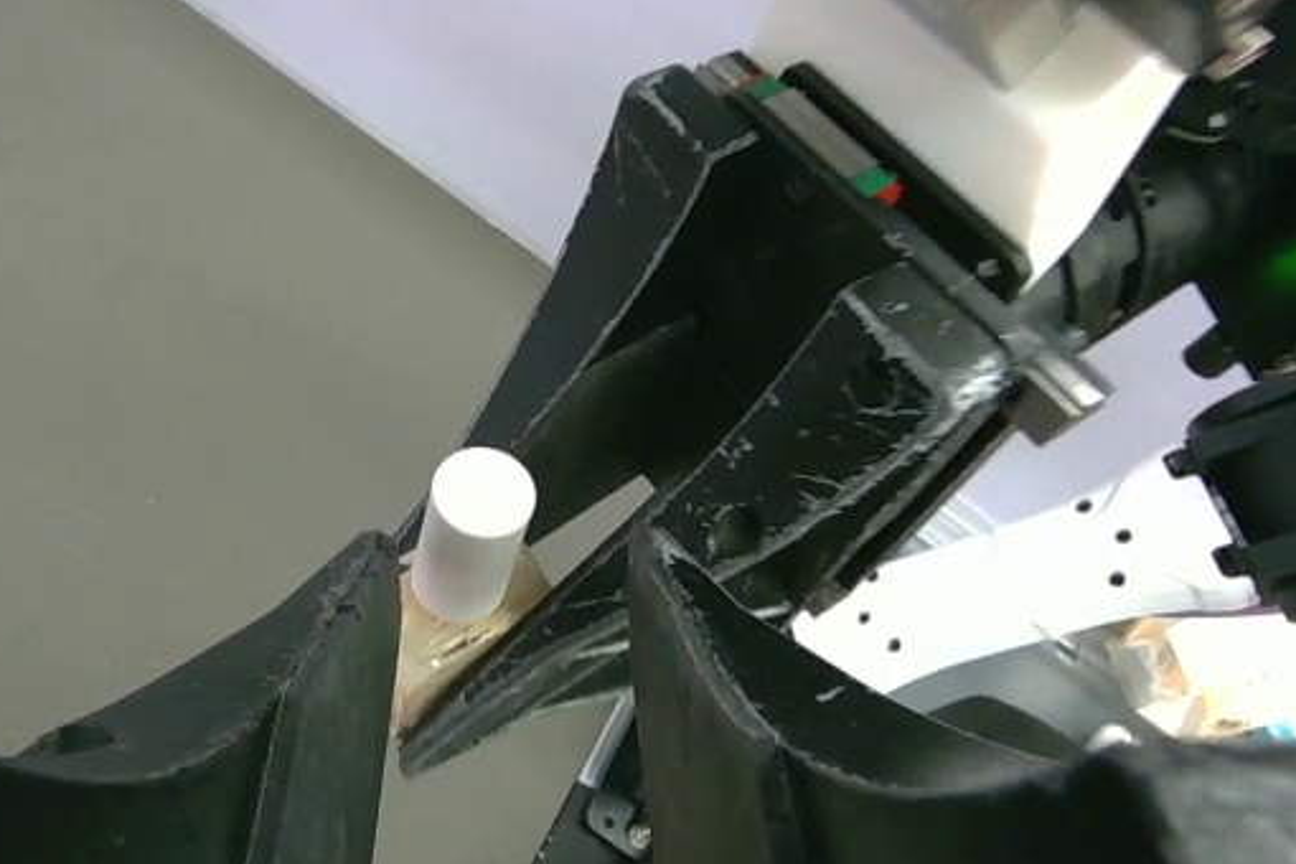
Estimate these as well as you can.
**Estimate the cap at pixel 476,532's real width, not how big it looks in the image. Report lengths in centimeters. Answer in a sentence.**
To grasp the cap at pixel 476,532, the gripper must open about 1.5 centimeters.

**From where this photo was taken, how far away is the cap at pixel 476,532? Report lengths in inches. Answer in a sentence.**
The range from the camera to the cap at pixel 476,532 is 5.7 inches.

